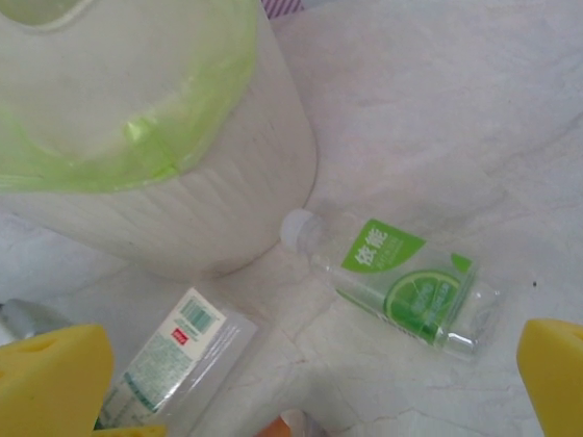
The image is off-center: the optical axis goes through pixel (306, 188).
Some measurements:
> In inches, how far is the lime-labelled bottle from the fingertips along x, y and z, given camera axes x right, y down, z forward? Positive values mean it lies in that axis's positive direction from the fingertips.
2.6, 1.0, 6.0
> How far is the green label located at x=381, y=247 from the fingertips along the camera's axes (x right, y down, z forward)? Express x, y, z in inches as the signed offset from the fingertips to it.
1.9, 0.1, 6.8
